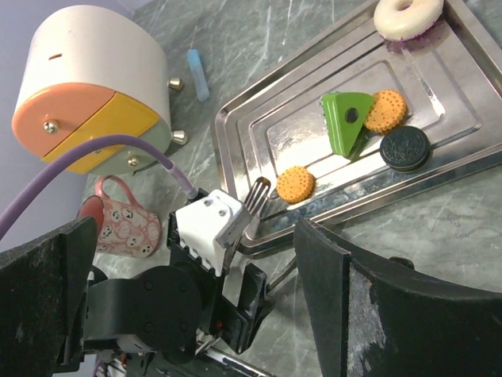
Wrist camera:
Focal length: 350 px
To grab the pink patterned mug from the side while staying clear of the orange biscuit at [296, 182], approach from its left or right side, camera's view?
Left.
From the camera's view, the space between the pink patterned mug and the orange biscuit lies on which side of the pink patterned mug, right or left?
Right.
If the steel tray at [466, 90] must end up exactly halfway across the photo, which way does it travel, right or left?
Left.
